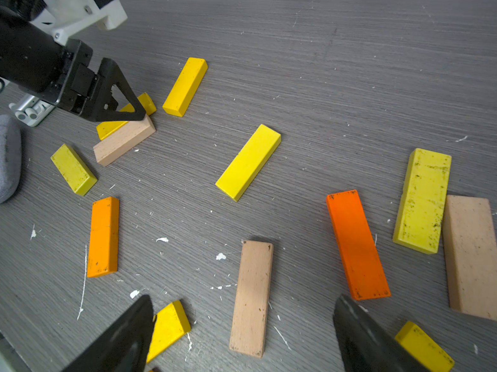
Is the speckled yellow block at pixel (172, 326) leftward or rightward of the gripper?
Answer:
left
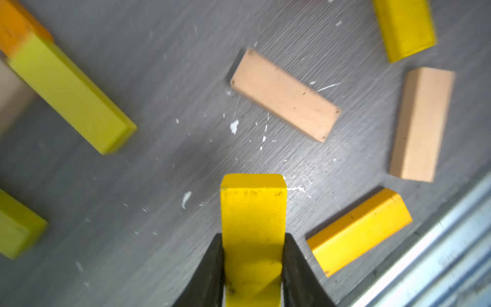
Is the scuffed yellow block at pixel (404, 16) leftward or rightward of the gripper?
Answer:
right
